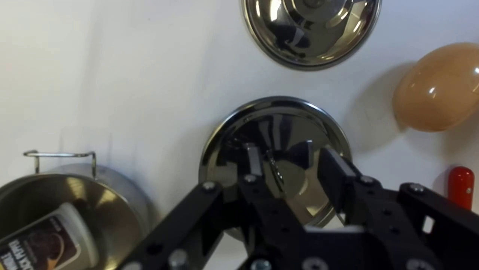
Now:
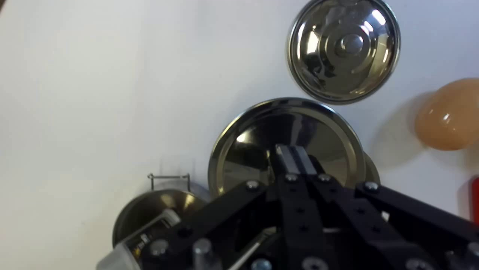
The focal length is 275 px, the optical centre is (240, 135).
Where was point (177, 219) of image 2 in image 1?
[76, 218]
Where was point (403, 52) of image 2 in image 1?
[383, 10]
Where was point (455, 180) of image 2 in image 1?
[430, 171]
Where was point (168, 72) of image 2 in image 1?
[73, 7]
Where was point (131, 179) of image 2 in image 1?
[16, 160]
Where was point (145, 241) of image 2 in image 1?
[14, 251]
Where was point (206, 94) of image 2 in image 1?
[129, 44]
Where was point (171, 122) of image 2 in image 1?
[77, 80]
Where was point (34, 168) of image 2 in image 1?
out of view
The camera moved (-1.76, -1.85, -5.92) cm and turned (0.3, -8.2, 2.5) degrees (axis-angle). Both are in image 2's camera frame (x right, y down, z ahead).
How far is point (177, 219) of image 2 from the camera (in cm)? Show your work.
In image 1: (76, 218)
Lens distortion: small
Without the rotation = (76, 218) rotated by (-0.3, 8.2, -2.5) degrees = (129, 220)
Shift in x = 129 - 177 = -48 px
Pixels from centre = 129 - 240 = -111 px
Depth = (focal length · move right - pixels from centre · move ahead) / shift = (275 · (-1.76) - (-111) · (-5.92)) / (-48) = (-484 - 657.12) / (-48) = -1141.12 / (-48) = 23.8 cm
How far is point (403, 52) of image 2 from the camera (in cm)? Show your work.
In image 1: (383, 10)
Lens distortion: small
Without the rotation = (383, 10) rotated by (-0.3, 8.2, -2.5) degrees = (431, -7)
Shift in y = -7 - 52 = -59 px
Pixels from centre = -7 - 135 = -142 px
Depth = (focal length · move down - pixels from centre · move ahead) / shift = (275 · (-1.85) - (-142) · (-5.92)) / (-59) = (-508.75 - 840.64) / (-59) = -1349.39 / (-59) = 22.9 cm
